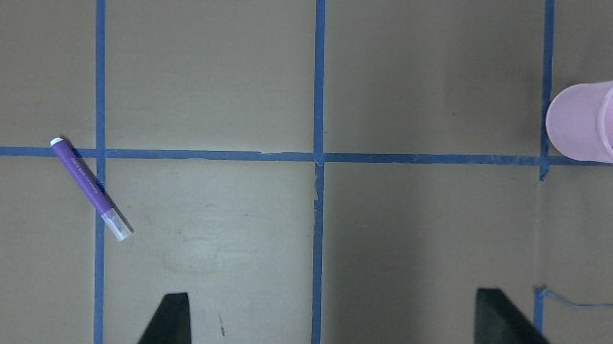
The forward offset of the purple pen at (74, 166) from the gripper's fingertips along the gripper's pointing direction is 0.352 m.
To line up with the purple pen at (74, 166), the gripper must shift left.
